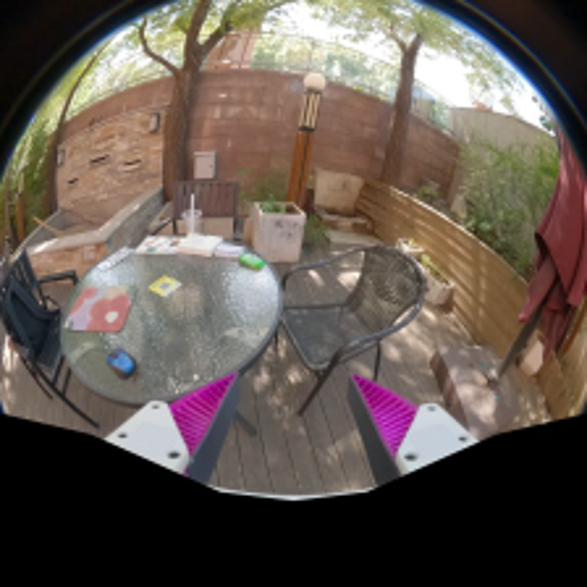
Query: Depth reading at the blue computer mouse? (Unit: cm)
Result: approximately 36.8cm
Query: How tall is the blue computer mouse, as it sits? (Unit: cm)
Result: approximately 3.2cm
